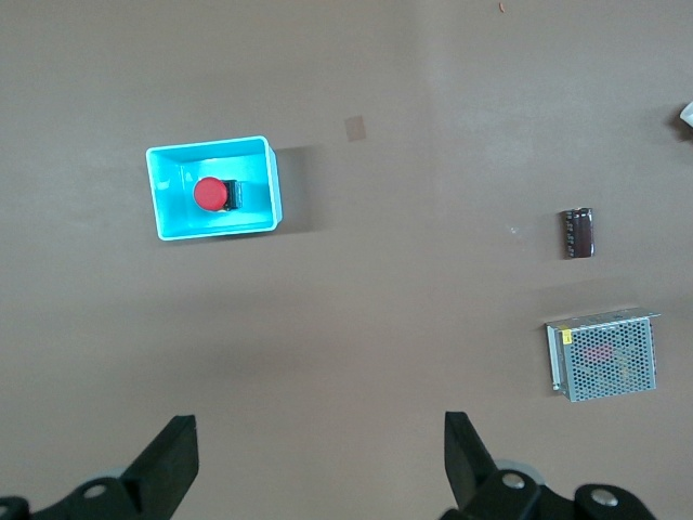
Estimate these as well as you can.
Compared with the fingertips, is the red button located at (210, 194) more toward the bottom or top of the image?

Top

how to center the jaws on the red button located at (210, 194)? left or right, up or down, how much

Left by 14.9cm; up by 11.4cm

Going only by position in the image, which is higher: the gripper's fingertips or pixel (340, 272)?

Pixel (340, 272)

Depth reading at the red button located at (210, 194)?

47.8cm

